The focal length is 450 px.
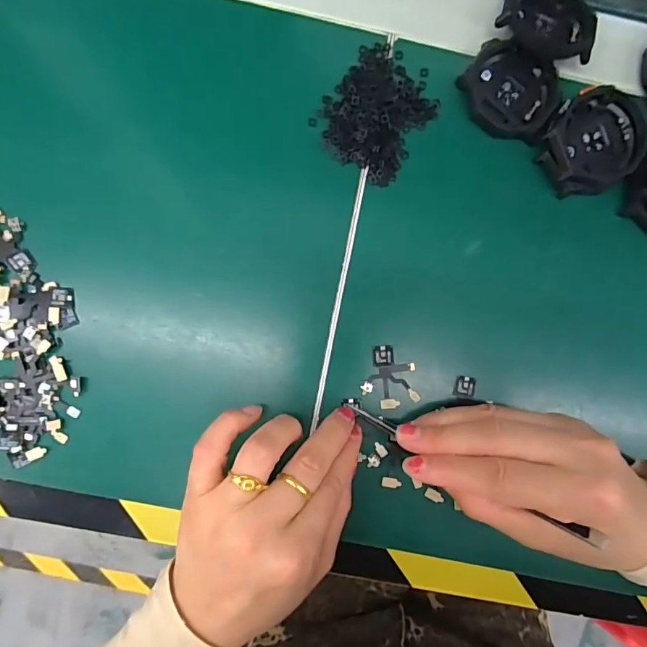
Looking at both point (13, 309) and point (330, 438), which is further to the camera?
point (13, 309)

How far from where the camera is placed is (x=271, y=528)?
0.191 m

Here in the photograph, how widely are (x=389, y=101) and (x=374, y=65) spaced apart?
0.95 inches

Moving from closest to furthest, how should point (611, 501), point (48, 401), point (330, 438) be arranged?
point (611, 501) → point (330, 438) → point (48, 401)

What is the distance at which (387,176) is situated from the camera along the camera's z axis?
259 millimetres

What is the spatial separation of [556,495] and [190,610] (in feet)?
0.579

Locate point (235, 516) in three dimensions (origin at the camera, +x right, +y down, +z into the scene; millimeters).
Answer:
(-39, 86, 191)

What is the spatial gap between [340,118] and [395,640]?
0.384 meters

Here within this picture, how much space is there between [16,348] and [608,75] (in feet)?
1.182

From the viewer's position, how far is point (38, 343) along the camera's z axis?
241 millimetres

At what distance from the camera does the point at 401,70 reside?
0.873 feet

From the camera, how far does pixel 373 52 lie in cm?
26.7

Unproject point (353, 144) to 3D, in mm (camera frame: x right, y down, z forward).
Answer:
(17, -95, 256)

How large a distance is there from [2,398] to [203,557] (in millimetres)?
140

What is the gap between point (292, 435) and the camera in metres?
0.207

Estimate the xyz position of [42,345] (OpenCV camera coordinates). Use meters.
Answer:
(-0.150, 0.013, 0.241)

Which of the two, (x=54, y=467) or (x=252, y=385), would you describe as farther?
(x=252, y=385)

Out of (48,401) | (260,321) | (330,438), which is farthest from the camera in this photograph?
(260,321)

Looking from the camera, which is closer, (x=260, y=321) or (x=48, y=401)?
(x=48, y=401)

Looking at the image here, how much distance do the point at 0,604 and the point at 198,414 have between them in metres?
0.901

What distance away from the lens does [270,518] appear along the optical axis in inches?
7.57

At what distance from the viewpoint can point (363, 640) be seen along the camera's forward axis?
1.160ft

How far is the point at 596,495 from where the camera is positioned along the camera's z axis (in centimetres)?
17.5
